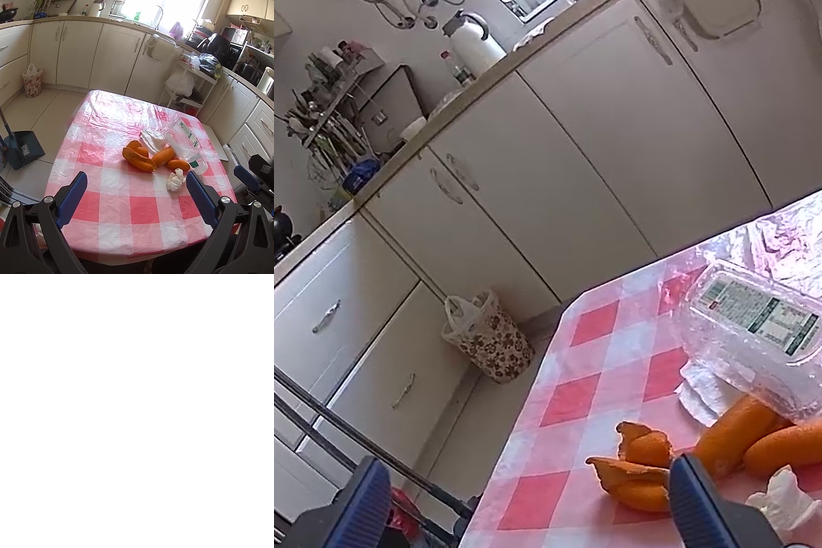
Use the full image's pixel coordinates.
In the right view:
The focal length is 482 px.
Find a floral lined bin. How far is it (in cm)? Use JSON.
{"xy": [489, 336], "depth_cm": 150.8}
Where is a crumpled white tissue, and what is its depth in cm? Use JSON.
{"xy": [784, 500], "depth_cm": 21.6}
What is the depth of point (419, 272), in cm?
165.3
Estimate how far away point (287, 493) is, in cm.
107.5
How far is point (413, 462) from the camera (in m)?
1.41
